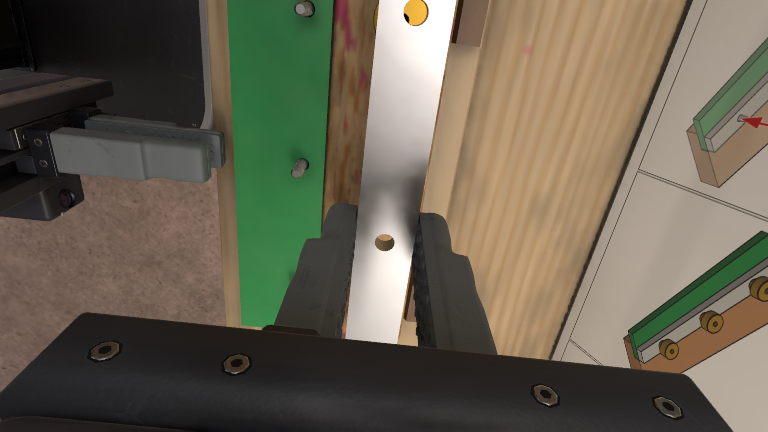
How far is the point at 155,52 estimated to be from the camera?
0.809 meters

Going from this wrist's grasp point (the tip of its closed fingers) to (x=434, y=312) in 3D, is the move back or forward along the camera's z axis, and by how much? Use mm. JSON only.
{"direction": "back", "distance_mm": 57}

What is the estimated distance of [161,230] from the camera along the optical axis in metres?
1.268

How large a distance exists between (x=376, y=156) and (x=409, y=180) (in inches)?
0.56

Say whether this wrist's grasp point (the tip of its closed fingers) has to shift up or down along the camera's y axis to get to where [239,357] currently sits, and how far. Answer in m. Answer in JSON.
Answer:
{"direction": "down", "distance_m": 0.017}

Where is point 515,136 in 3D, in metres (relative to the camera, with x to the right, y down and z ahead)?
(0.081, -0.049, 0.261)

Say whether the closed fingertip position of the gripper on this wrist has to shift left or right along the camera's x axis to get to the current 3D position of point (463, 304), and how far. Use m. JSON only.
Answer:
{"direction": "right", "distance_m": 0.020}

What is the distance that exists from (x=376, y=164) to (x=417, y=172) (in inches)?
0.56

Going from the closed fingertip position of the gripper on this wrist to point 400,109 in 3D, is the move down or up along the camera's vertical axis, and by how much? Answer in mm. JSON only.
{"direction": "up", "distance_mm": 40}

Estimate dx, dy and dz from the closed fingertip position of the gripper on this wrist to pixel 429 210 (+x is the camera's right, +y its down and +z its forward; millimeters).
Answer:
(29, -9, 107)

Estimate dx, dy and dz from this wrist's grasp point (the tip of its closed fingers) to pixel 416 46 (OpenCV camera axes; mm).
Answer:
(9, -57, -36)

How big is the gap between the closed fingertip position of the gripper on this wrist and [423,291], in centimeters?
4.5

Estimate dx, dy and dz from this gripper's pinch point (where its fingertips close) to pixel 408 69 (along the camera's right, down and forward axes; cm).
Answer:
(0.7, -5.1, -3.3)

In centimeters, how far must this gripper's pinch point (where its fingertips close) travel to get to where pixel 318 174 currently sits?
8.8

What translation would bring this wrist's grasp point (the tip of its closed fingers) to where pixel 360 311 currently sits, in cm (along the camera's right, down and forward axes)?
(-1.0, 3.3, 0.9)

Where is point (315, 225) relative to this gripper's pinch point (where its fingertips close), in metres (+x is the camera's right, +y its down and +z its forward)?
(-0.041, 0.000, 0.088)

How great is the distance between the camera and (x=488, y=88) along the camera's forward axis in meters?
0.248

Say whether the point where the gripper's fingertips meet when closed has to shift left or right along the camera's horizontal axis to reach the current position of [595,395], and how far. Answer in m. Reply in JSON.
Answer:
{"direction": "right", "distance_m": 0.035}

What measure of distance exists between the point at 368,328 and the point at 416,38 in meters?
0.113

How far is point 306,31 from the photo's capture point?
205mm
